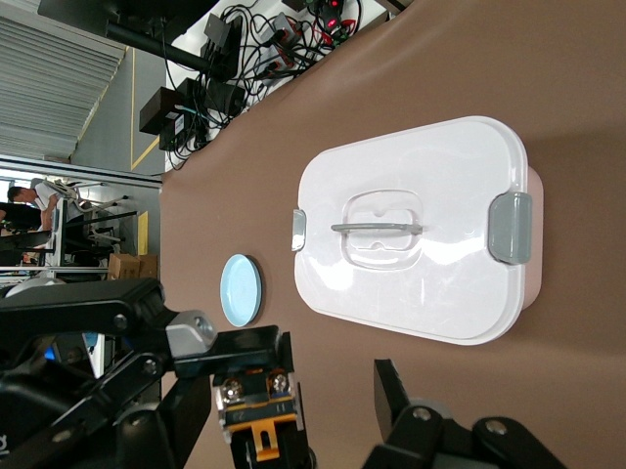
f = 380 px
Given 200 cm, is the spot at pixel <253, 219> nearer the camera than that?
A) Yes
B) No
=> A
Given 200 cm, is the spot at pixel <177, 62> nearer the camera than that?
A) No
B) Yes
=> B
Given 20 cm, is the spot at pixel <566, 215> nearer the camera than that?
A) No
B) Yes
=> A
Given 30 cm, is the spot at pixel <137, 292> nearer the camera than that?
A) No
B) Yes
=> B
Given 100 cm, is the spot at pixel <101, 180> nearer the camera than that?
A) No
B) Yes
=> A
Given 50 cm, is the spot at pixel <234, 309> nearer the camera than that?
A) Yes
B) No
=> B
